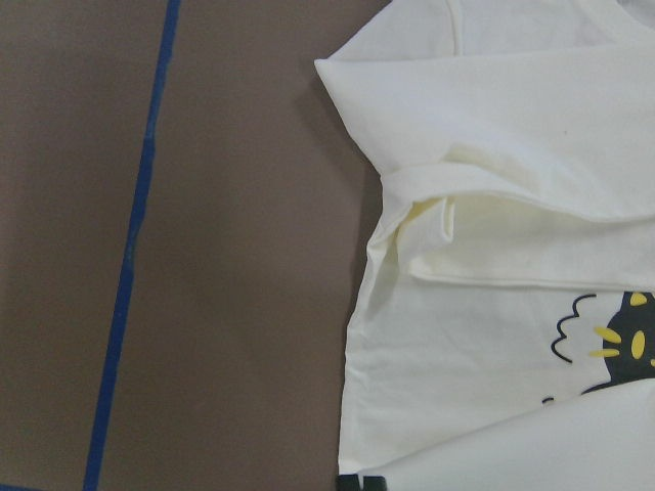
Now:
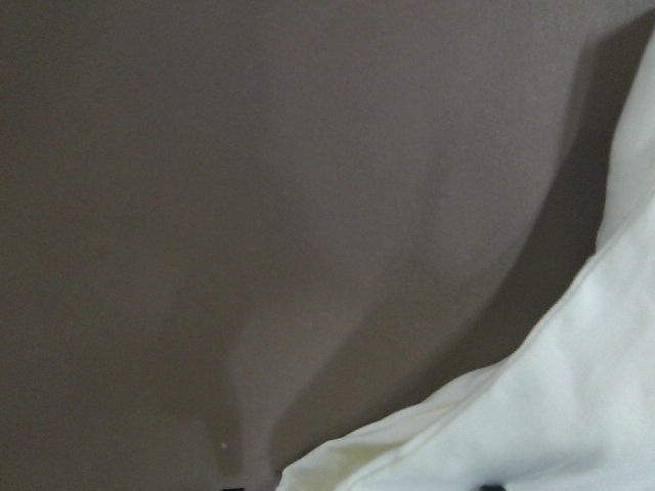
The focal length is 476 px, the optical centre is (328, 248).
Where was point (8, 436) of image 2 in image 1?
out of view
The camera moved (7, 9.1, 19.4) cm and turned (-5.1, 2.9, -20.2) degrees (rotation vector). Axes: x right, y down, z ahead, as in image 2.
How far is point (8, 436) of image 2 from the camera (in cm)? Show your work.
Match in image 1: out of view, so can't triangulate
Estimated depth ~ 15.3 cm
